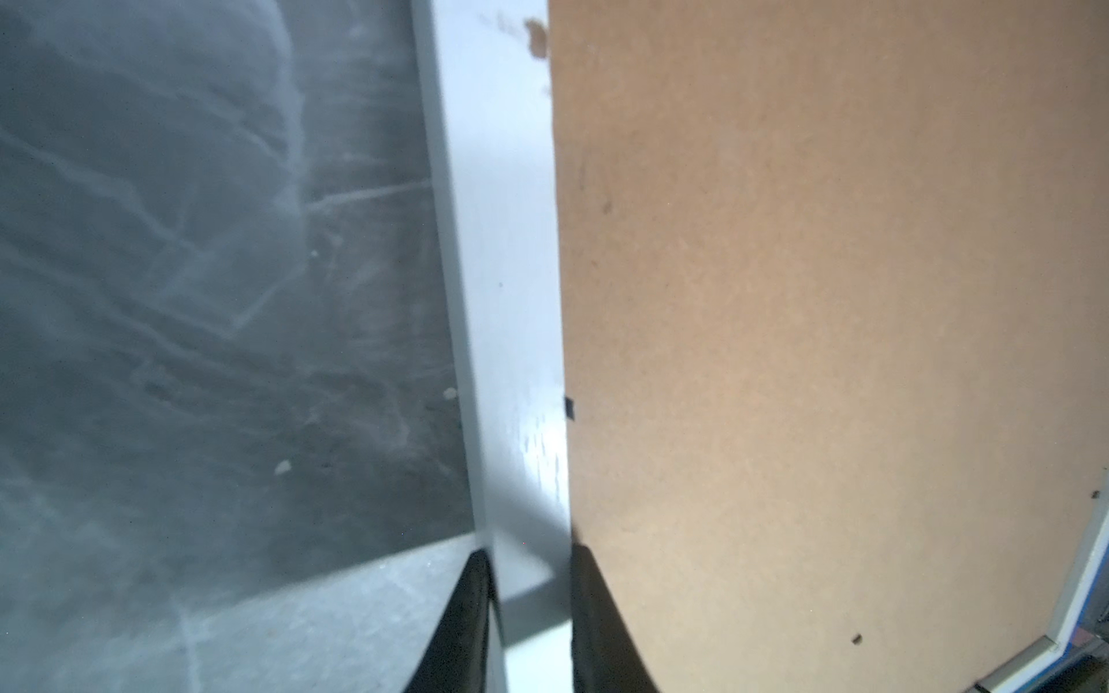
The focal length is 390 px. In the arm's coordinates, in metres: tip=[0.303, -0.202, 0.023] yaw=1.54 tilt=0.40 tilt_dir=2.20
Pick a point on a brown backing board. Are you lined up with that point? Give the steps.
Brown backing board: pixel (833, 174)
Where the gripper would land: (530, 574)
Error right in the image: about 0.072 m
Error up in the image: about 0.088 m
Image right, in the arm's axes = (cos(yaw), sin(yaw)) = (cos(1.54), sin(1.54)) = (0.031, 1.000)
Image up, in the arm's axes = (-sin(yaw), cos(yaw)) = (-1.000, 0.031)
Move = error right * image right + error up * image up = 0.072 * (0.031, 1.000) + 0.088 * (-1.000, 0.031) = (-0.086, 0.075) m
Goal = tip + move = (0.303, -0.202) + (-0.086, 0.075) = (0.217, -0.127) m
Length of the move = sqrt((-0.086)^2 + 0.075^2) = 0.114 m
Lined up (within 0.02 m)? 0.114 >= 0.02, so no
